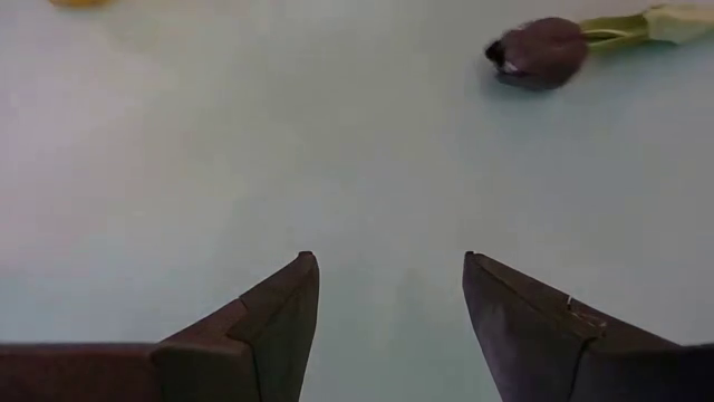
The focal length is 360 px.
does the bud @ (539, 50) fall within 200 mm of gripper tips
Reply YES or NO. YES
